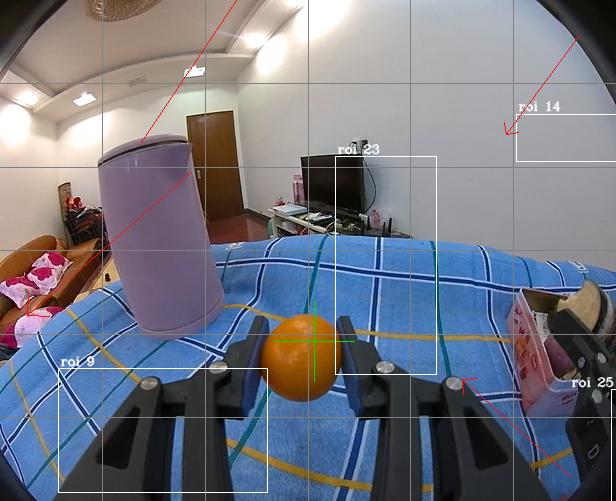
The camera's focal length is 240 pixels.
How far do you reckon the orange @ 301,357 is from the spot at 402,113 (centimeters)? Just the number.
163.1
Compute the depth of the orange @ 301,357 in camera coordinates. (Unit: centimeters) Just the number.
8.6
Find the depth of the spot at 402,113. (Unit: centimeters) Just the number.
119.3
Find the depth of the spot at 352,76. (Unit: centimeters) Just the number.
138.3
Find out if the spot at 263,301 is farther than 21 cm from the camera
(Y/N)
Y
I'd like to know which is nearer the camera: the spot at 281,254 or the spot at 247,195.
spot at 281,254
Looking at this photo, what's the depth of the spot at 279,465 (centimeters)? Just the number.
11.5
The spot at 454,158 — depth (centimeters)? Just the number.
102.4
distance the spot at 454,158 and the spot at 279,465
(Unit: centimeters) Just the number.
145.7
